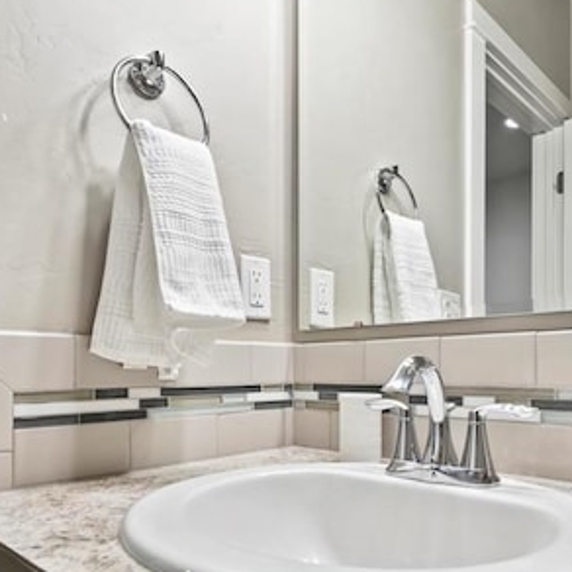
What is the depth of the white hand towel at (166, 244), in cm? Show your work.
Edge pixels: (197, 140), (162, 371)
Physical size: about 33.7 cm
Apparent size = sqrt((197 - 162)^2 + (371 - 140)^2) = 234 px
Focal length: about 560 px
Depth = focal length * physical size / apparent size = 560 * 33.7 / 234 = 80.6 cm
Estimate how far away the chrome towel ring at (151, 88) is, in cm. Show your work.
Edge pixels: (111, 103), (202, 103)
Physical size: about 14.5 cm
Apparent size = 202 - 111 = 91 px
Depth = focal length * physical size / apparent size = 560 * 14.5 / 91 = 89.2 cm
